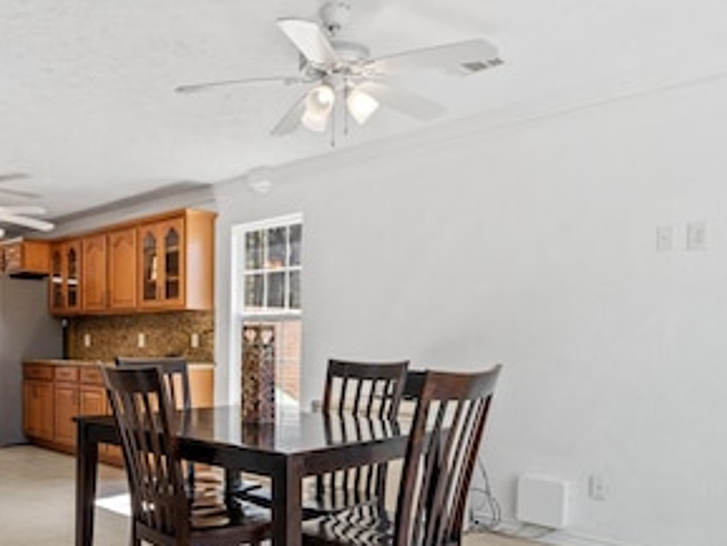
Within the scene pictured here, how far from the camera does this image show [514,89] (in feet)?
13.3

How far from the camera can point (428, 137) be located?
4678mm

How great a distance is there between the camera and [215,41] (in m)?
3.18

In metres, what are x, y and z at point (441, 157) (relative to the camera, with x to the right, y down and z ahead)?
(0.43, -0.70, 4.65)

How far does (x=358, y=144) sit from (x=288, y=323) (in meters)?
1.47

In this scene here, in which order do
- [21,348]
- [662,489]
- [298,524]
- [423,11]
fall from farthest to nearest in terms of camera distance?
[21,348]
[662,489]
[423,11]
[298,524]

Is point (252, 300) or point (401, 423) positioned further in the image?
point (252, 300)

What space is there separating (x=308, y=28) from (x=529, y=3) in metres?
1.10

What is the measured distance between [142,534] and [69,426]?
4237 millimetres

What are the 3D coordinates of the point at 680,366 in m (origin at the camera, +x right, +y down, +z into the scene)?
(1.48, 0.47, 3.75)

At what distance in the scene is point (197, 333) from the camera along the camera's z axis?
615 centimetres

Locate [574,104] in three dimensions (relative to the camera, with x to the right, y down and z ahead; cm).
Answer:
(106, -87, 413)

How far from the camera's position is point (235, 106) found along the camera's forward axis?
4.06m

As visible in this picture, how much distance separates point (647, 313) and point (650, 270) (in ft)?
0.70

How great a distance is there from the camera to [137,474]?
2.49 m

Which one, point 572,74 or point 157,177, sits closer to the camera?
point 572,74

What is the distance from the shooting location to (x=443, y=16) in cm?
311

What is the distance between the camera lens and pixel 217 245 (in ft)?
19.7

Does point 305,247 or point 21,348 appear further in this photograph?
point 21,348

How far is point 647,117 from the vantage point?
155 inches

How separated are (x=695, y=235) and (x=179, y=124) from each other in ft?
9.28

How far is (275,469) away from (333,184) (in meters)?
3.32

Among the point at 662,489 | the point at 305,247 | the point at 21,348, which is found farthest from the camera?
the point at 21,348
